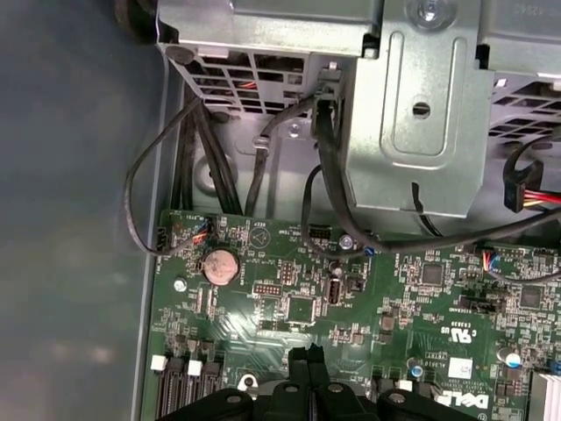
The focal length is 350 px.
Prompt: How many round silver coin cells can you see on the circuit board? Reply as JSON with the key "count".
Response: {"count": 1}

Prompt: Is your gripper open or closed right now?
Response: The gripper looks closed, with its fingers together.

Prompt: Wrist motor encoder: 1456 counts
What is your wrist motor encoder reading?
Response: The wrist motor encoder reads 1456 counts.

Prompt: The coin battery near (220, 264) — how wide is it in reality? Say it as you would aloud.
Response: two centimetres

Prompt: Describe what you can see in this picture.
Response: A black gripper is over the inside of a computer case, where a green Dell circuit board sits below metal brackets and dark cables.

